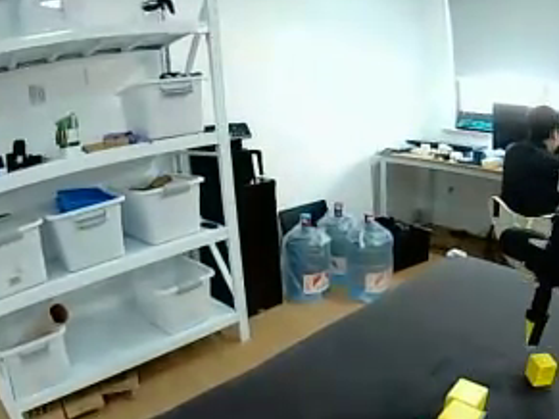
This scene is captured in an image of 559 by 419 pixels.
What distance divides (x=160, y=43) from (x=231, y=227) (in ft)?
2.956

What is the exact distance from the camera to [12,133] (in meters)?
1.443

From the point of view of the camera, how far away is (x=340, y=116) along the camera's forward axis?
2585 millimetres

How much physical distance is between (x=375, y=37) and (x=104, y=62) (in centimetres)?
189.8

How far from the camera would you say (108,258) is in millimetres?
1370

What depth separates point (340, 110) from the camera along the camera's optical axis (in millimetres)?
2578

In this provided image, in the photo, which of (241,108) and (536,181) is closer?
(536,181)

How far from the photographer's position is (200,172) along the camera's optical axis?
6.326 ft

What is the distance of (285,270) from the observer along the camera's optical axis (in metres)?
2.155

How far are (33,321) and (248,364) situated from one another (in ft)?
2.934

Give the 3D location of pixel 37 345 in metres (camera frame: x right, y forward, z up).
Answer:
(-0.850, 1.174, -0.441)

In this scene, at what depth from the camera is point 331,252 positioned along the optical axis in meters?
2.181

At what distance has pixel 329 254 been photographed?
84.14 inches

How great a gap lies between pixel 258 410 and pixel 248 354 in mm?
1332

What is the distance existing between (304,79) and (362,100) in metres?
0.528

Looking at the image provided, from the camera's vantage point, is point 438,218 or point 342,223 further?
point 438,218

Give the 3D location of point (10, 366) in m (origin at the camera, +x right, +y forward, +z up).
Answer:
(-0.973, 1.140, -0.521)

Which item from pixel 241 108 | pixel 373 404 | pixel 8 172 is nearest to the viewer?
pixel 373 404

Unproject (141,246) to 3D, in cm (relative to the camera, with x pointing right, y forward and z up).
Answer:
(-52.6, 147.6, -13.2)

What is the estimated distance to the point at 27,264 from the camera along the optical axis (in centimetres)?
116.8

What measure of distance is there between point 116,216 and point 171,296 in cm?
40.4

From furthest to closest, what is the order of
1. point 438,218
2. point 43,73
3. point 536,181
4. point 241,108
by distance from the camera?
point 438,218
point 241,108
point 536,181
point 43,73

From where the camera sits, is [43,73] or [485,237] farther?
[485,237]
